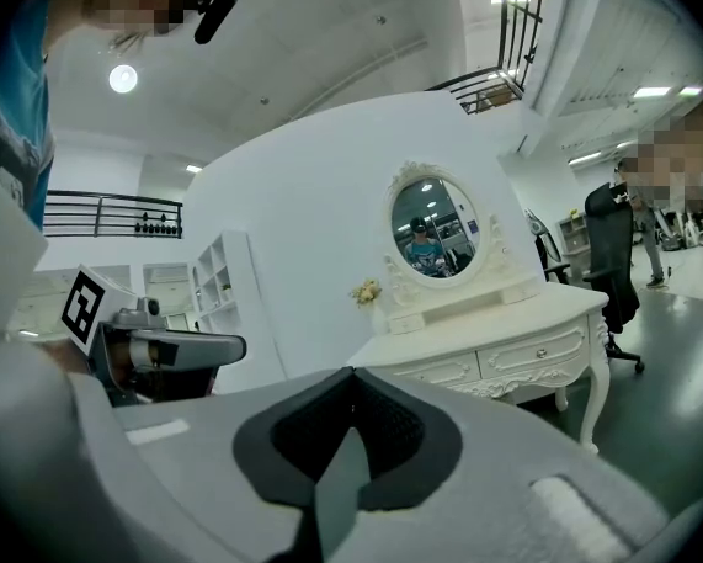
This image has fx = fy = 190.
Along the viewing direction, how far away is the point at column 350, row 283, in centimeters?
113.6 cm
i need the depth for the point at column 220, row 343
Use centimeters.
14.0 cm
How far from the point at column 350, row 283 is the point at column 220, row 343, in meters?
1.003 m
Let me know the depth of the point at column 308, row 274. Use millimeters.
1288 mm
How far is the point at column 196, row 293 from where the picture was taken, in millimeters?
1819 mm
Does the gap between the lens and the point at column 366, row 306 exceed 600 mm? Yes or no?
yes
